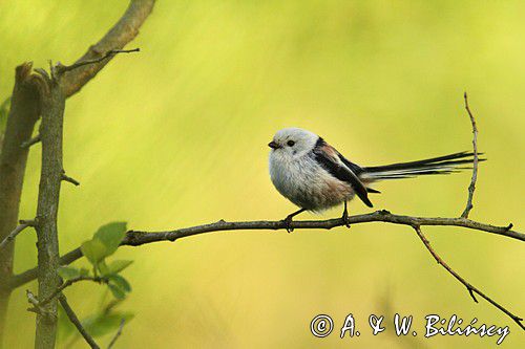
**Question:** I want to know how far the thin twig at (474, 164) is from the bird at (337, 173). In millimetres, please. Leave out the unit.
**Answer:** 177

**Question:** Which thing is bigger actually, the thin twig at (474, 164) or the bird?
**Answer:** bird

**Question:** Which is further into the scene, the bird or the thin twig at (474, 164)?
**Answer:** bird

